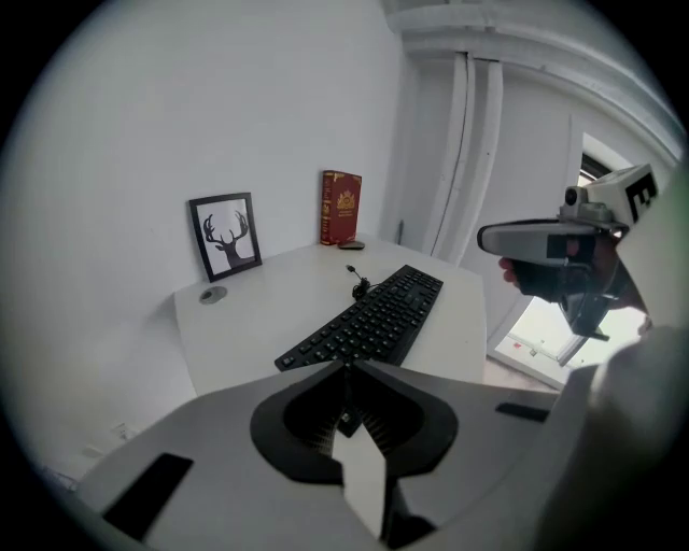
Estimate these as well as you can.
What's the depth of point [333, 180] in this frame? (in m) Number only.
0.509
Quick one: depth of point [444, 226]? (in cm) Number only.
85.1
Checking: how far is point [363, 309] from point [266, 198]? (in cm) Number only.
40.2
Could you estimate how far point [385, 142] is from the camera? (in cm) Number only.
69.1
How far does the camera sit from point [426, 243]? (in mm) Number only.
958
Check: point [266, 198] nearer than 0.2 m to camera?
No
